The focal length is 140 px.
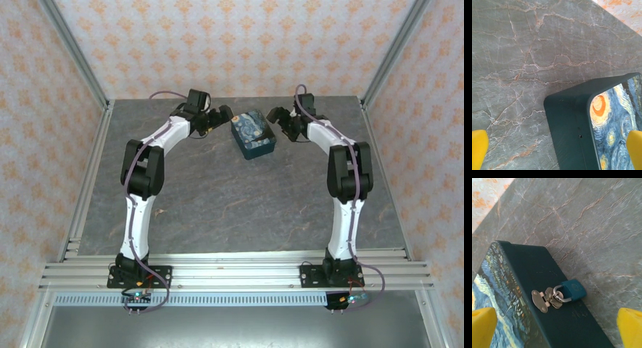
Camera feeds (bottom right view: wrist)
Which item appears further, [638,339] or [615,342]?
[615,342]

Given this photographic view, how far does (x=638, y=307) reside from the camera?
0.430 ft

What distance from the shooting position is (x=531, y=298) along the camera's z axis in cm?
12.2

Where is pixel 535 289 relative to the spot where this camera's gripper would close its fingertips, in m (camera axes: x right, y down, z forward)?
(-0.020, -0.009, 0.038)

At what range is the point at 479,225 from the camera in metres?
0.35

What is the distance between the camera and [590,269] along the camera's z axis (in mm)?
161

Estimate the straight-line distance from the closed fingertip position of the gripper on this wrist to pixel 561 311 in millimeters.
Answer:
42

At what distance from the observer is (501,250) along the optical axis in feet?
0.47

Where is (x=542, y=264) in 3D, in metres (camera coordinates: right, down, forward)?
(-0.018, 0.002, 0.169)

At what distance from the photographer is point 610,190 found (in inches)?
5.65

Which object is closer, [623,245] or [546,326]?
[546,326]

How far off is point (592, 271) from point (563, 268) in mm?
41

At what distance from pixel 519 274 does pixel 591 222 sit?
0.323 ft

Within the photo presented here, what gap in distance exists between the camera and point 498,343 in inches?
5.96

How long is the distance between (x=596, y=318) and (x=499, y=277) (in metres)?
0.12

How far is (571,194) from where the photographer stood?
17.3 centimetres

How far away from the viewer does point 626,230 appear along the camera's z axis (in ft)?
0.45

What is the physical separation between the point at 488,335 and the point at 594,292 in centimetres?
11.4

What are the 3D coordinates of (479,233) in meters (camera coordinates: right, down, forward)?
(-0.200, -0.075, 0.350)

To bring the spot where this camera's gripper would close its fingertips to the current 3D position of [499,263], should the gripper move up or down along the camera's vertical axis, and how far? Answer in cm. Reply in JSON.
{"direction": "up", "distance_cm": 3.4}

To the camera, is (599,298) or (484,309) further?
(599,298)

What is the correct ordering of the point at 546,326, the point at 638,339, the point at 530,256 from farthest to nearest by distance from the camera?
the point at 530,256 > the point at 546,326 > the point at 638,339

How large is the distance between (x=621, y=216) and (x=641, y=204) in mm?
19

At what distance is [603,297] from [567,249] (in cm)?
7.3

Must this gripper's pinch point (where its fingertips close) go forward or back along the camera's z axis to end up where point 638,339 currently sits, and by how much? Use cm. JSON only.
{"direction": "back", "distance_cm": 2.5}

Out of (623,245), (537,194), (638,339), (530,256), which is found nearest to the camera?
(638,339)

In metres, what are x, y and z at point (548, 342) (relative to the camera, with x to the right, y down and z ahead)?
(-0.006, 0.060, 0.104)
